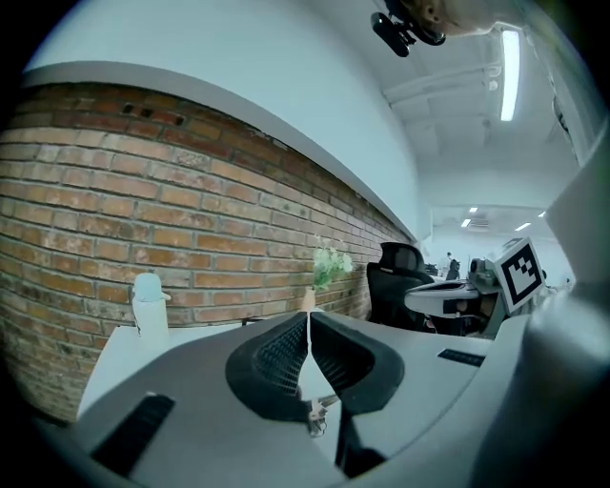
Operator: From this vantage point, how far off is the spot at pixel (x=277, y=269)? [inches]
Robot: 21.5 inches.
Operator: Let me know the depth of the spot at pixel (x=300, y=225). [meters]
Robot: 0.608 meters.
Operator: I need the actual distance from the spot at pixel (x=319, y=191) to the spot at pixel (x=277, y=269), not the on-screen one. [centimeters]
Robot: 41.4 centimeters.
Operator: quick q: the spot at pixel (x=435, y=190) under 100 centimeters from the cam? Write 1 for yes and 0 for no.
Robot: 0
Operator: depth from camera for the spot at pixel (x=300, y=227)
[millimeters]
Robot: 608 millimeters.
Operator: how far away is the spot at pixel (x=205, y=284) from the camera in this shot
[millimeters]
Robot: 375 millimeters.
